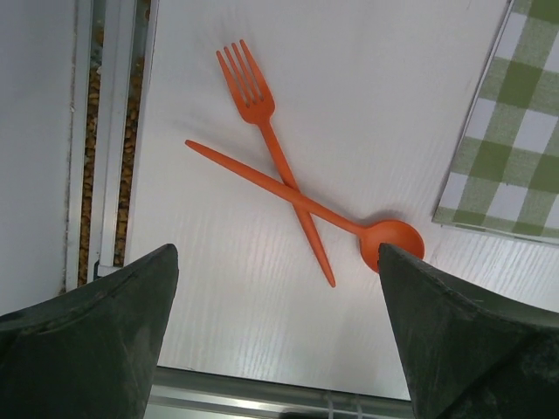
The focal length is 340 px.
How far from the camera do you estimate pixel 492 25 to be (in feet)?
0.682

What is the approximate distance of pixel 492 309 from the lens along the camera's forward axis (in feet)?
0.251

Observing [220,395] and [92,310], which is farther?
[220,395]

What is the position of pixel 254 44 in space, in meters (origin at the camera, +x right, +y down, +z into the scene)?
(-0.017, -0.100, 0.205)

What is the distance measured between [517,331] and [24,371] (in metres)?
0.090

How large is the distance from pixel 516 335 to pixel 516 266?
0.809ft

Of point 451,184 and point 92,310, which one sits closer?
point 92,310

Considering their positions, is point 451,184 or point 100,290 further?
point 451,184

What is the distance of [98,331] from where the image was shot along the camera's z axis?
3.32 inches

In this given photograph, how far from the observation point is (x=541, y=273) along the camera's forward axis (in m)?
0.267

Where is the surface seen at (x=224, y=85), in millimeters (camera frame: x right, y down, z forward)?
(-36, -78, 212)

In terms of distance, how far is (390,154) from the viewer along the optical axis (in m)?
0.230

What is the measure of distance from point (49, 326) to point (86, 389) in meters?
0.023

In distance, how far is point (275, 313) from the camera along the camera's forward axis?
0.874 ft

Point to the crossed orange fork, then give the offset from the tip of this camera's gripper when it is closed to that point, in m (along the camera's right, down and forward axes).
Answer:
(266, 131), offset (-0.008, -0.069, 0.067)

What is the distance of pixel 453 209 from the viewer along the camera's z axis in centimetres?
24.4

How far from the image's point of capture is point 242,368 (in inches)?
11.08

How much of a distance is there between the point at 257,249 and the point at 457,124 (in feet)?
0.532
